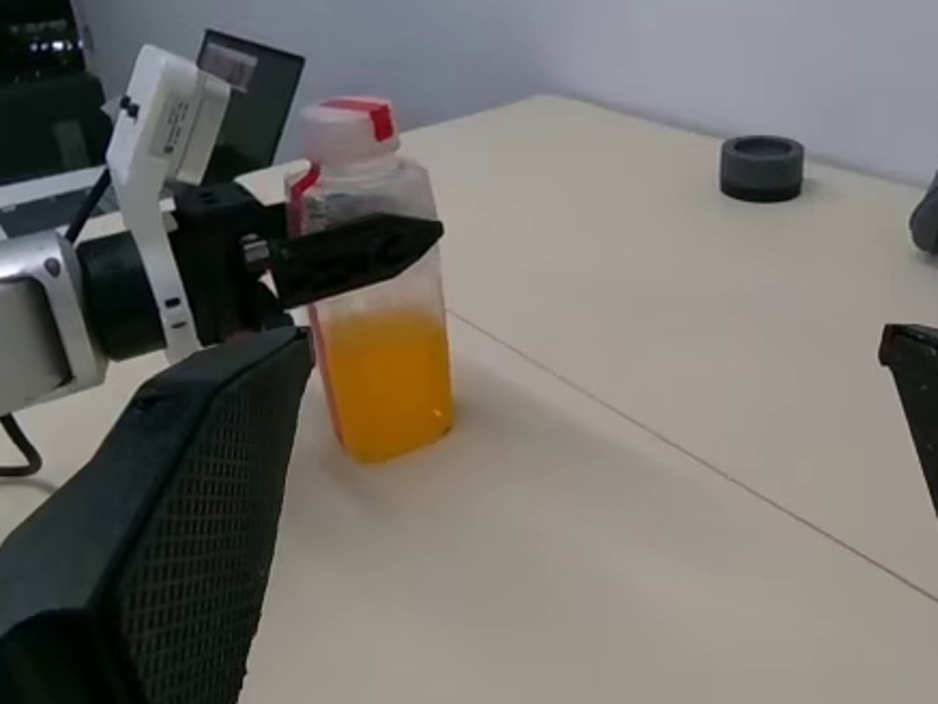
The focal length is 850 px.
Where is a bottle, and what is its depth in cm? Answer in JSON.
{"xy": [378, 335], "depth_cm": 36.3}
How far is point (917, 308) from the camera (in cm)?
48.4
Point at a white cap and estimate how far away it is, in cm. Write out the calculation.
Location: (340, 127)
Edges: (301, 137), (394, 121)
Apparent size = √((394 − 301)² + (137 − 121)²) = 94 px
True size ≈ 3.8 cm
Distance = focal length × true size ÷ apparent size = 850 × 3.8 ÷ 94 = 34.4 cm
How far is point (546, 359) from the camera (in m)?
0.458
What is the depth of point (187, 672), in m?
0.066
